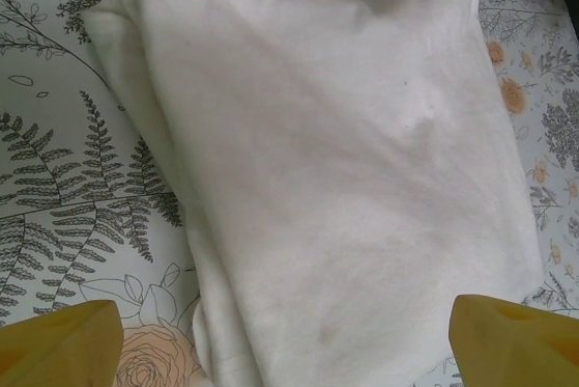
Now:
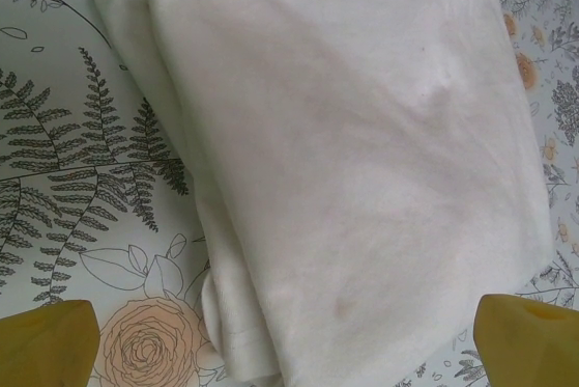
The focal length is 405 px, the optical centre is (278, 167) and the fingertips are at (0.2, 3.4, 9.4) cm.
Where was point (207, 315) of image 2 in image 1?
[198, 341]
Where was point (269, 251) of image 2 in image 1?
[255, 281]
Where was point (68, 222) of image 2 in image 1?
[69, 255]
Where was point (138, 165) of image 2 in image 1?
[134, 199]
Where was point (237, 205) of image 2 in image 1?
[225, 239]
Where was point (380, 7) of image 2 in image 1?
[364, 45]
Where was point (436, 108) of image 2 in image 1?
[420, 138]
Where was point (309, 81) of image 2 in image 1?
[295, 117]
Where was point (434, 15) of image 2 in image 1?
[416, 50]
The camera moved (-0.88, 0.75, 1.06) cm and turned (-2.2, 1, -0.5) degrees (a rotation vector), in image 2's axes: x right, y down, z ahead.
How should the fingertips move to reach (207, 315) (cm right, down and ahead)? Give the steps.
Match in image 1: (198, 341)
Lens distortion: small
Without the rotation = (198, 341) rotated by (2.2, -1, 0.5) degrees = (190, 323)
Disparity in x = 190 − 207 = -17 px
Pixels from centre = 190 − 278 = -88 px
Depth = (focal length × move right − pixels from centre × move ahead) / disparity = (405 × (-0.88) − (-88) × 1.06) / (-17) = (-356.4 − (-93.28)) / (-17) = -263.12 / (-17) = 15.5 cm
Right of the camera = (x − centre x) × depth / focal length = (207 − 278) × 15.5 / 405 = -2.7 cm
Down from the camera = (y − centre y) × depth / focal length = (315 − 167) × 15.5 / 405 = 5.7 cm
From the fingertips = (right, down, depth) − fingertips = (-2.7, 5.7, 15.5) − (0.2, 3.4, 9.4) = (-2.9, 2.3, 6.1) cm
Is that point where the fingertips would close? no
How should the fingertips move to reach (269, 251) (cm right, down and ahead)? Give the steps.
Match in image 1: (255, 281)
Lens distortion: small
Without the rotation = (255, 281) rotated by (2.2, -1, 0.5) degrees = (247, 264)
Disparity in x = 247 − 269 = -22 px
Pixels from centre = 247 − 278 = -31 px
Depth = (focal length × move right − pixels from centre × move ahead) / disparity = (405 × (-0.88) − (-31) × 1.06) / (-22) = (-356.4 − (-32.86)) / (-22) = -323.54 / (-22) = 14.7 cm
Right of the camera = (x − centre x) × depth / focal length = (269 − 278) × 14.7 / 405 = -0.3 cm
Down from the camera = (y − centre y) × depth / focal length = (251 − 167) × 14.7 / 405 = 3.0 cm
From the fingertips = (right, down, depth) − fingertips = (-0.3, 3.0, 14.7) − (0.2, 3.4, 9.4) = (-0.5, -0.4, 5.3) cm
Is that point where the fingertips would close? no
